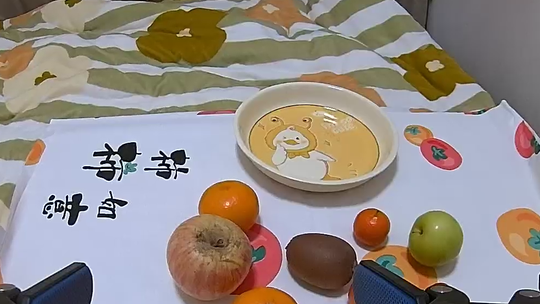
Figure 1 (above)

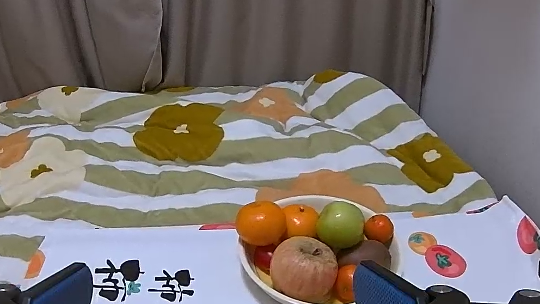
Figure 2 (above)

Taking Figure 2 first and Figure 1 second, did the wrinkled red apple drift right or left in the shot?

left

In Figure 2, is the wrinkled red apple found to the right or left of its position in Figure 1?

right

